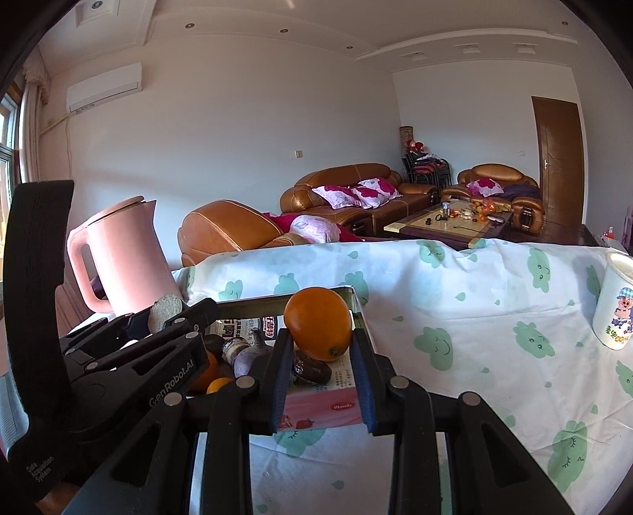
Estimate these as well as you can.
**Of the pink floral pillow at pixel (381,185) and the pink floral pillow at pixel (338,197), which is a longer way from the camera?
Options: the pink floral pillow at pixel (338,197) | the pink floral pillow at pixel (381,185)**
the pink floral pillow at pixel (381,185)

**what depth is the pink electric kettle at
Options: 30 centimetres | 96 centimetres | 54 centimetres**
30 centimetres

